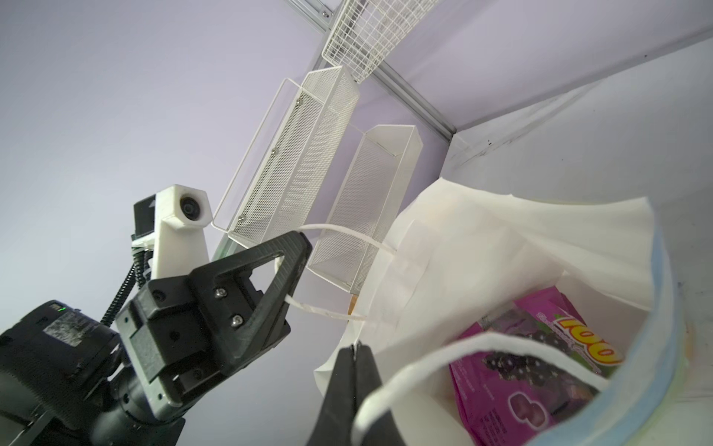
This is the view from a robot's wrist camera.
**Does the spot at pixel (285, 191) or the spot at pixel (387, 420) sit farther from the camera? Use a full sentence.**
Between the spot at pixel (285, 191) and the spot at pixel (387, 420), the one lying at greater depth is the spot at pixel (285, 191).

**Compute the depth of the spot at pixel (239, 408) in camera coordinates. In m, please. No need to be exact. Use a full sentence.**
The spot at pixel (239, 408) has a depth from the camera of 0.51 metres.

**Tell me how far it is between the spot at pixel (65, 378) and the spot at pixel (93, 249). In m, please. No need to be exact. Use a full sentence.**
The Euclidean distance from the spot at pixel (65, 378) to the spot at pixel (93, 249) measures 0.36 metres.

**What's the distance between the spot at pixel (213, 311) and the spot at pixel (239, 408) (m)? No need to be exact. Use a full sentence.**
As the crow flies, the spot at pixel (213, 311) to the spot at pixel (239, 408) is 0.48 metres.

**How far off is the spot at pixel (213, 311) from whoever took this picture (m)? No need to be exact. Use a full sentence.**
The z-distance from the camera to the spot at pixel (213, 311) is 0.16 metres.

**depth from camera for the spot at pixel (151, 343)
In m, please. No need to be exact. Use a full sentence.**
Along the camera's viewing axis, the spot at pixel (151, 343) is 0.14 metres out.

